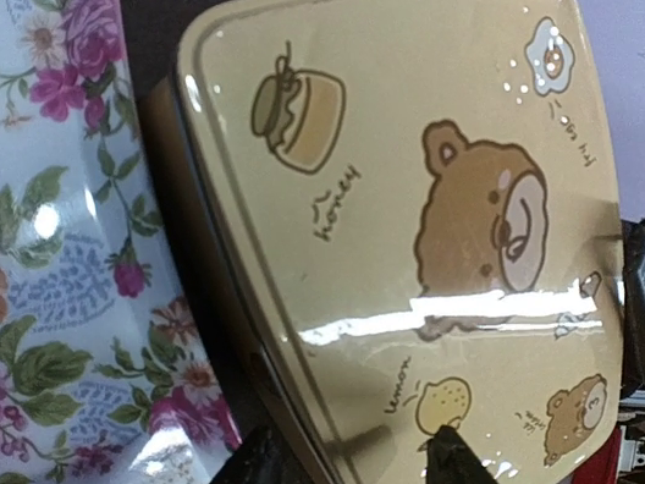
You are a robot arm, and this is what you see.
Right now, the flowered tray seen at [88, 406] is 3in from the gripper tips.
